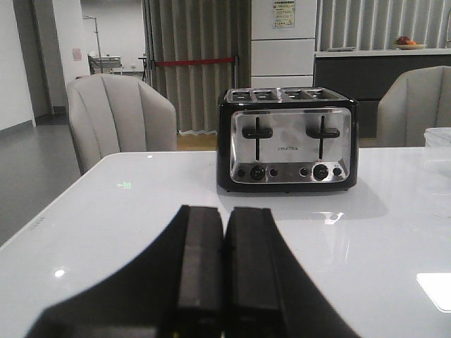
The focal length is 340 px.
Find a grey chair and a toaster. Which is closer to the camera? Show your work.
Grey chair: at (119, 119), depth ≈ 162.0 cm
Toaster: at (289, 139), depth ≈ 62.2 cm
Comparison: 62.2 < 162.0
Answer: toaster
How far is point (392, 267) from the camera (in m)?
0.434
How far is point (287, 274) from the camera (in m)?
0.081
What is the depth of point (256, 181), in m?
0.637
